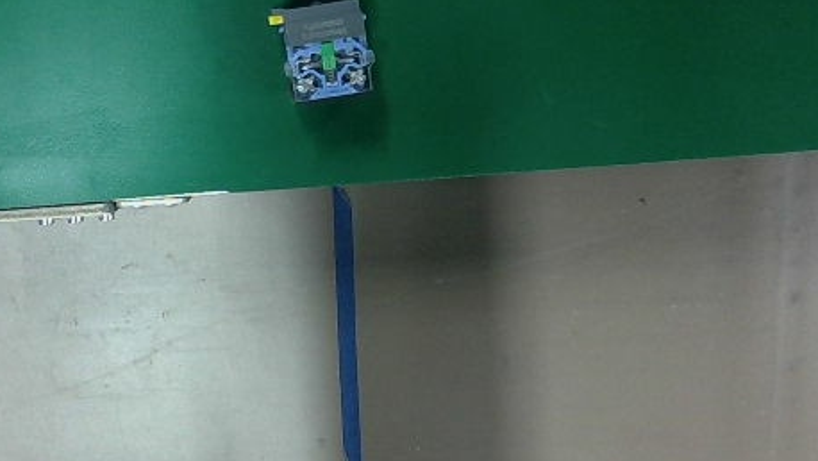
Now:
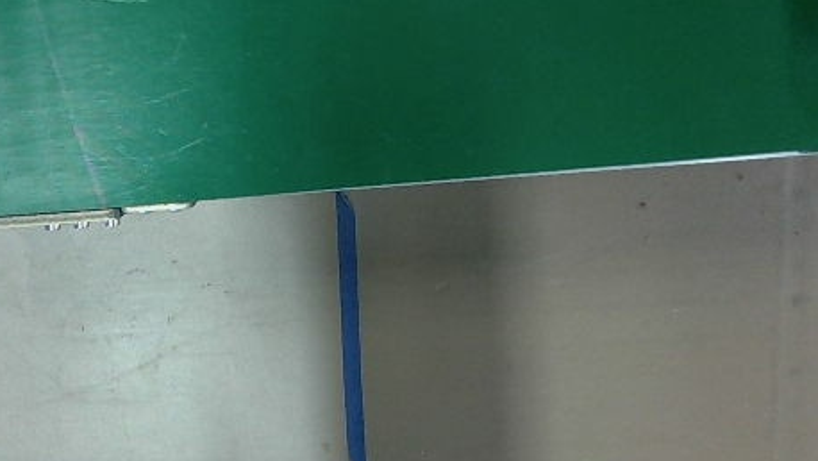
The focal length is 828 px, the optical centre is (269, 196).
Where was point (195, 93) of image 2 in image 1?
[192, 86]
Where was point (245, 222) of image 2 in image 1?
[241, 217]
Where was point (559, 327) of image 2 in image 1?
[557, 324]
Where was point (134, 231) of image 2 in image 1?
[129, 225]
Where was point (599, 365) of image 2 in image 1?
[596, 362]
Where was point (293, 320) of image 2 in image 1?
[290, 316]
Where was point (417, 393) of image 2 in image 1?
[413, 390]
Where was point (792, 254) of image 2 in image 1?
[791, 251]
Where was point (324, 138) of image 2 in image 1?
[322, 133]
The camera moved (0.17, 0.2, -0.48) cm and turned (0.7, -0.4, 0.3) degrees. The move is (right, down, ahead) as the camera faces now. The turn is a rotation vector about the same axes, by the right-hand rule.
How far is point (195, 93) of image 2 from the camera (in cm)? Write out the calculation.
Same point in image 1: (192, 86)
Lens distortion: small
Without the rotation = (192, 86) rotated by (-0.7, 0.4, -0.3) degrees = (197, 97)
Parallax in y = 97 - 93 = 4 px, too small to triangulate
Depth ≈ 37.8 cm
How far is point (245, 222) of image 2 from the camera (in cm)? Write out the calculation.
Same point in image 1: (241, 217)
Lens distortion: small
Without the rotation = (241, 217) rotated by (-0.7, 0.4, -0.3) degrees = (247, 227)
Parallax in y = 227 - 222 = 5 px, too small to triangulate
Depth ≈ 45.5 cm
